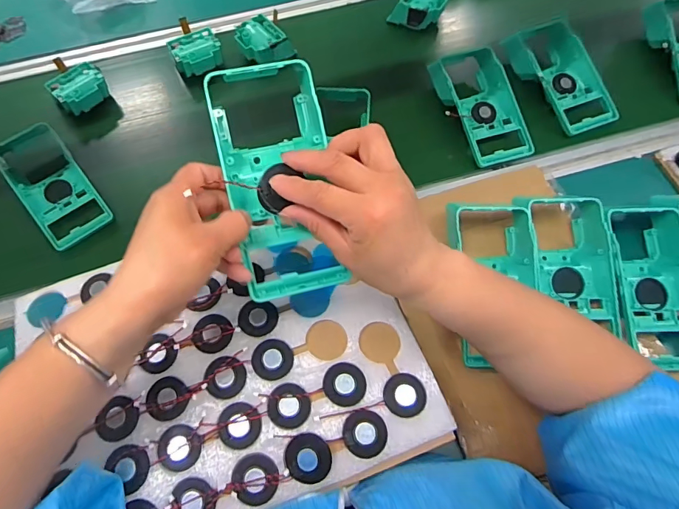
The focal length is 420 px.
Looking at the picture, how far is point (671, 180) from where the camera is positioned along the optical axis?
1.908 ft

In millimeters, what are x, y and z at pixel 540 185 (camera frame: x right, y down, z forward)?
(257, -89, 564)

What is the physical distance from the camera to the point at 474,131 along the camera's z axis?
59.6 cm

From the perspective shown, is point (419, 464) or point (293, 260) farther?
point (293, 260)

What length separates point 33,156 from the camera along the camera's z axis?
57.5 cm

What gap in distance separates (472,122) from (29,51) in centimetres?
76.0

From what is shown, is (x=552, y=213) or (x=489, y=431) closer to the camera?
(x=489, y=431)

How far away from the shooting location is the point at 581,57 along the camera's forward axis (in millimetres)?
653

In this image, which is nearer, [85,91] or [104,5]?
[85,91]

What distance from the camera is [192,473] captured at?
0.308 m

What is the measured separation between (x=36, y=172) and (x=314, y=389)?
1.768 feet

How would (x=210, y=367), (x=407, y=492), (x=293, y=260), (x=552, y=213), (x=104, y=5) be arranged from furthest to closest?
(x=104, y=5) > (x=552, y=213) > (x=293, y=260) > (x=210, y=367) > (x=407, y=492)

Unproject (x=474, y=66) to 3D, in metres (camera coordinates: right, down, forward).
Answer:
(0.205, -0.288, 0.662)

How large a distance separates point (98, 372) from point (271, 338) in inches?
5.90

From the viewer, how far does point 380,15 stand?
73.1 cm

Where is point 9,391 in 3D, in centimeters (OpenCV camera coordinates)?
(-17.9, 7.4, 21.3)

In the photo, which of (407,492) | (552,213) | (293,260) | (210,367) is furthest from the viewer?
(552,213)

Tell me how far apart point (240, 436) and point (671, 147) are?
25.69 inches

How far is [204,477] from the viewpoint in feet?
1.008

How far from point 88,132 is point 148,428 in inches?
20.79

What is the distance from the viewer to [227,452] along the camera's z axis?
314 millimetres

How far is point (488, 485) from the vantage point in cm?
30.2

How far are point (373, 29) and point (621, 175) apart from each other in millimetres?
456
